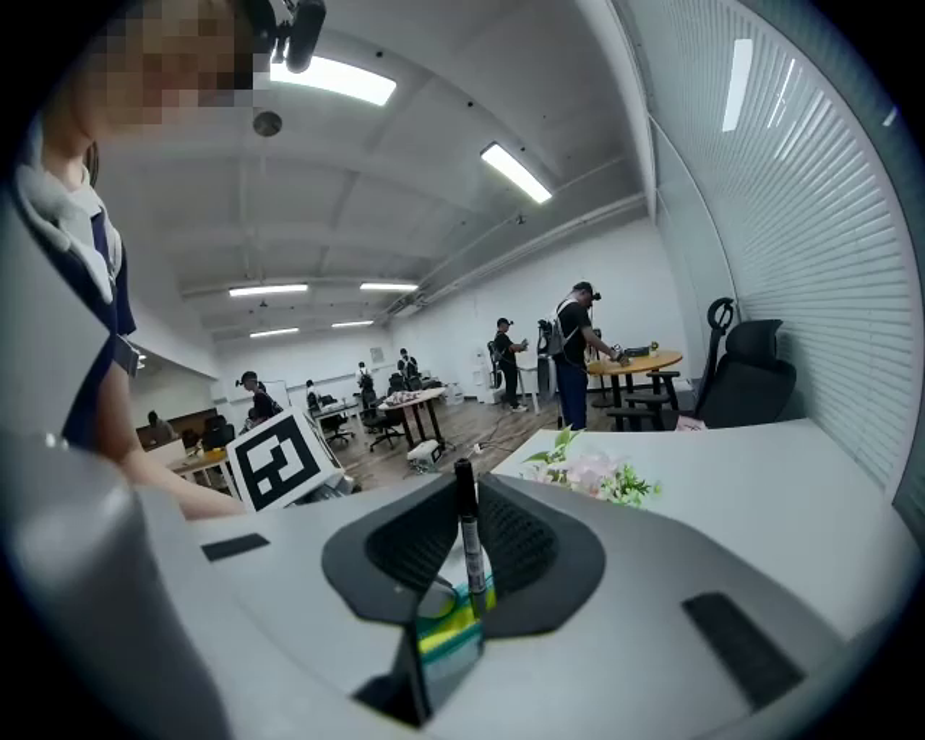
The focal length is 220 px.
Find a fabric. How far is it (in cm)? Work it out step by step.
Position in the image: (573, 317)
Opposite edges: (572, 302), (579, 366)
Apparent span = sqrt((579 - 572)^2 + (366 - 302)^2) = 64 px
Real span: about 53.7 cm
Distance = focal length * real span / apparent span = 220 * 53.7 / 64 = 184.6 cm
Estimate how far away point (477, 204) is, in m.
3.031
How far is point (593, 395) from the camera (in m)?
3.213
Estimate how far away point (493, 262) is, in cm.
376.0
